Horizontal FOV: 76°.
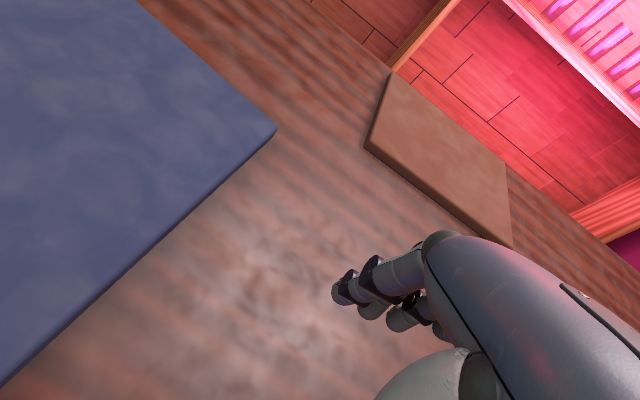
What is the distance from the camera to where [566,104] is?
216.9 cm

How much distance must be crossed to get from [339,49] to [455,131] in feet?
0.930

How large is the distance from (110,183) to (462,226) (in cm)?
54.2

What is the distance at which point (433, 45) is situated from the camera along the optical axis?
84.87 inches

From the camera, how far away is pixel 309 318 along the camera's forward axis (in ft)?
1.401

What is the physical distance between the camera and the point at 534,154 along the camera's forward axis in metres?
2.400

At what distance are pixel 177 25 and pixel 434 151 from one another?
1.510 feet

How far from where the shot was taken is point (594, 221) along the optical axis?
238.7cm

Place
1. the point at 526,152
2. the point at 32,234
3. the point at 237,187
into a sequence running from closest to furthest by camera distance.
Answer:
the point at 32,234 → the point at 237,187 → the point at 526,152

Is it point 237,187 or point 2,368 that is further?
point 237,187

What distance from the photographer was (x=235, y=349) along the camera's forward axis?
36.7 cm

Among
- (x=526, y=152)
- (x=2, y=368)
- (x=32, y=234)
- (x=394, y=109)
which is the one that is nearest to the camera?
(x=2, y=368)

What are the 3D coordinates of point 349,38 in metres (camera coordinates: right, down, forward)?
(0.061, -0.331, 0.843)

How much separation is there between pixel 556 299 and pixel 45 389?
1.058ft

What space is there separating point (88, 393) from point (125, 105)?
0.855 feet

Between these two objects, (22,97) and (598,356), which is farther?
(22,97)

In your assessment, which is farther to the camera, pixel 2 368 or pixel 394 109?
pixel 394 109

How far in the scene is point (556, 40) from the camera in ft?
5.587

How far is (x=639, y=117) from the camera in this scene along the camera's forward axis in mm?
1811

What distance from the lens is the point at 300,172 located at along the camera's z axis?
1.773 ft

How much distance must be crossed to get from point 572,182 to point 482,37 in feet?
3.487

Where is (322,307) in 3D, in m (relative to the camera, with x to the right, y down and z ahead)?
(0.003, 0.116, 0.444)

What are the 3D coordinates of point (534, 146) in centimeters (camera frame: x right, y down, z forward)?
(123.6, -30.8, 236.8)
